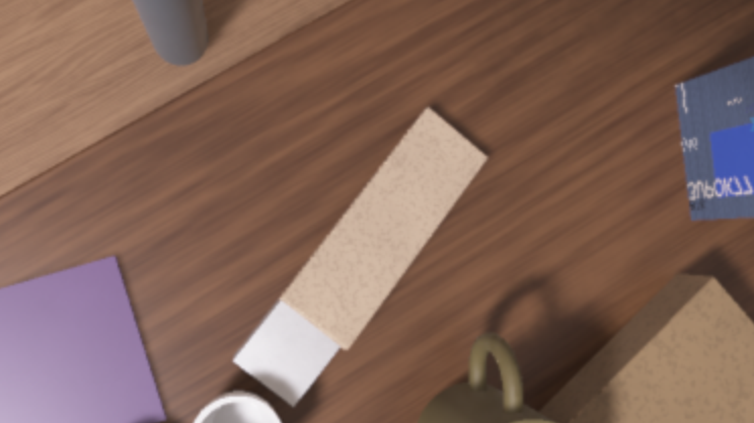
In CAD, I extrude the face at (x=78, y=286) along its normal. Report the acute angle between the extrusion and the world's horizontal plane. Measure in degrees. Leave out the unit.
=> 90
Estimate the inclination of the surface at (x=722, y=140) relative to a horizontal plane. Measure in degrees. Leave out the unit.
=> 90
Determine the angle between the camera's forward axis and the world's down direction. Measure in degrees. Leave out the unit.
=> 10
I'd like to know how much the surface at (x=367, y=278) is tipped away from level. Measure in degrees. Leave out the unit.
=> 10
